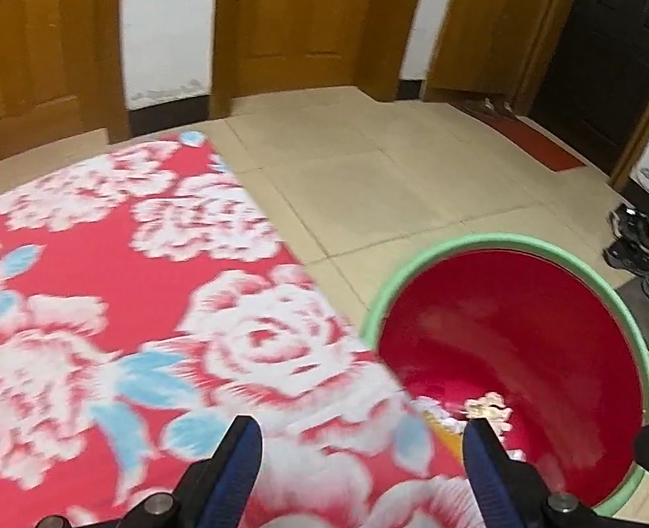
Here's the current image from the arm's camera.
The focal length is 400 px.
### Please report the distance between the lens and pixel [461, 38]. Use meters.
I'd say 1.886 meters.

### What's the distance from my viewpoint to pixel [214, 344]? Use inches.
Somewhere near 7.9 inches.

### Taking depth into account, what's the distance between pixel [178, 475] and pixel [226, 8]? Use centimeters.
That's roughly 166.4 centimeters.

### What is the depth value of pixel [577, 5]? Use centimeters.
The depth is 174.7 centimeters.

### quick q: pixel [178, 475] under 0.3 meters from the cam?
yes

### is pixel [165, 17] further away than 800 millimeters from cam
yes

